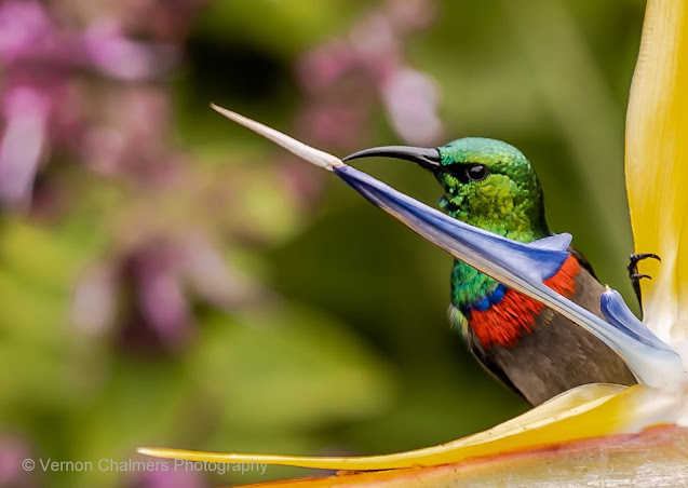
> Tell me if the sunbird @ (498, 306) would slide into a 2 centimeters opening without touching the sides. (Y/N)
N
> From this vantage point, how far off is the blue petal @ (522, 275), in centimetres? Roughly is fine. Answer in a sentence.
The estimated depth of the blue petal @ (522, 275) from the camera is 30 centimeters.
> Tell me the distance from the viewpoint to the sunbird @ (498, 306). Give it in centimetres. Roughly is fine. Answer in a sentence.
In camera coordinates, the sunbird @ (498, 306) has a depth of 36 centimeters.
